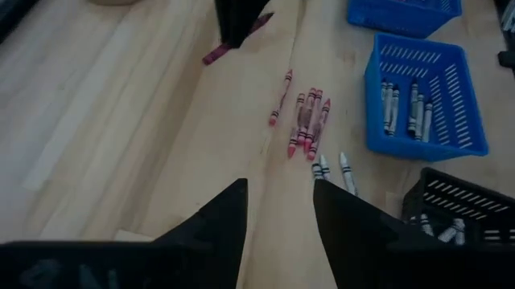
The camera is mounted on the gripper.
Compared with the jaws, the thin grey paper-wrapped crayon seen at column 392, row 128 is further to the right in the image.
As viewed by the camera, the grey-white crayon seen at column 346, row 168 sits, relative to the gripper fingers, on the right.
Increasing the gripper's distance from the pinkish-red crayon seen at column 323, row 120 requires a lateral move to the left.
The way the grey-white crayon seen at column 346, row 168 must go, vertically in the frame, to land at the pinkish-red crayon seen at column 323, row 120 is up.
